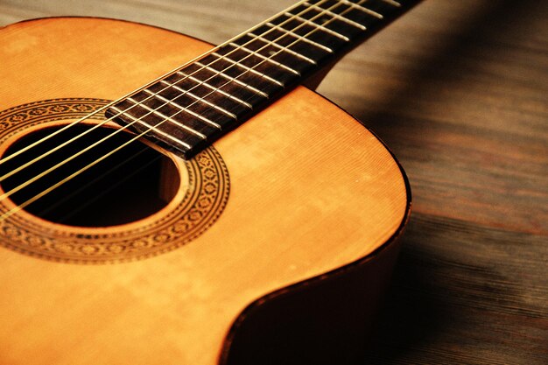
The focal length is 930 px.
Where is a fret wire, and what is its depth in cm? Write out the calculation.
Location: (156, 129)
Opposite edges: (112, 107), (191, 147)
Apparent size = sqrt((191 - 112)**2 + (147 - 107)**2) = 89 px
Actual size ~ 4.8 cm
Depth = focal length * actual size / apparent size = 930 * 4.8 / 89 = 50.2 cm
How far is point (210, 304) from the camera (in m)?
0.423
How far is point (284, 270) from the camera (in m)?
0.440
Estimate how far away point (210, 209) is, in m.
0.463
